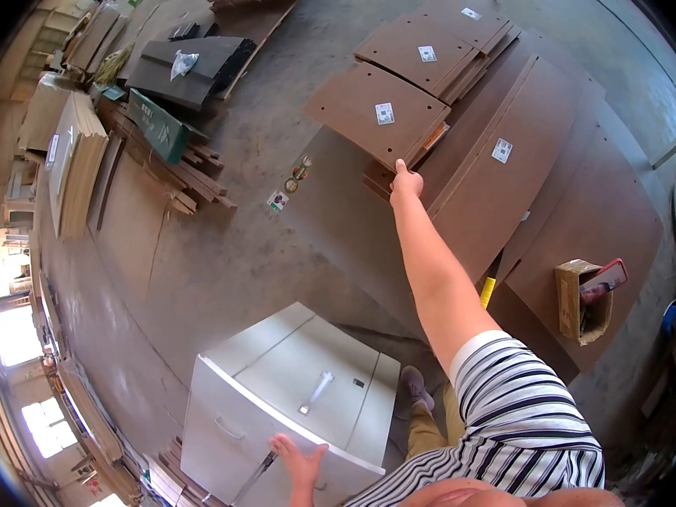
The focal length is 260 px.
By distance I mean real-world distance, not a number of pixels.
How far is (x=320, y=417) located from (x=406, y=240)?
503 mm

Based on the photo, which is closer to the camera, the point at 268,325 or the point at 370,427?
the point at 370,427

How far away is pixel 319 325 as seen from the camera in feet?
3.482

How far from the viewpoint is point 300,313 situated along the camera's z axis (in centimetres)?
105.0

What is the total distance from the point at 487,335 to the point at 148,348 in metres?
2.407

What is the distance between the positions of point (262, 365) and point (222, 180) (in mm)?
1069

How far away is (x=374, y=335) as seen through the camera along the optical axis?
47.71 inches

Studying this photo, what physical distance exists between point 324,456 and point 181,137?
63.42 inches

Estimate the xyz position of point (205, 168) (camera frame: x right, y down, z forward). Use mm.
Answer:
(-777, -497, 1317)

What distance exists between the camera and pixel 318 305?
48.17 inches

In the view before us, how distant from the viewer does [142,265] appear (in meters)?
1.626

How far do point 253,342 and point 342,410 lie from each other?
0.345m

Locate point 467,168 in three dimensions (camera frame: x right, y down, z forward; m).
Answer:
(0.315, -0.208, 0.551)

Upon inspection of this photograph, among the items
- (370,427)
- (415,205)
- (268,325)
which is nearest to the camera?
(415,205)

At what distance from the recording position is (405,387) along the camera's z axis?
1042mm

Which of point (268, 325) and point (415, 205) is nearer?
point (415, 205)

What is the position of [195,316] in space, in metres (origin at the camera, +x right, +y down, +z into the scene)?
(-0.909, 0.402, 1.446)

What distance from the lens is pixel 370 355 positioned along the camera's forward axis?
3.351ft

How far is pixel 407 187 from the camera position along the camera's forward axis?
487 millimetres

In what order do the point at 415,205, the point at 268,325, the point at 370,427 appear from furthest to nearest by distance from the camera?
the point at 268,325, the point at 370,427, the point at 415,205

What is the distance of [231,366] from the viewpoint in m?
0.621

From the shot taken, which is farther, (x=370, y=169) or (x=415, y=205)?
(x=370, y=169)

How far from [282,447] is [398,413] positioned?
83.7 cm
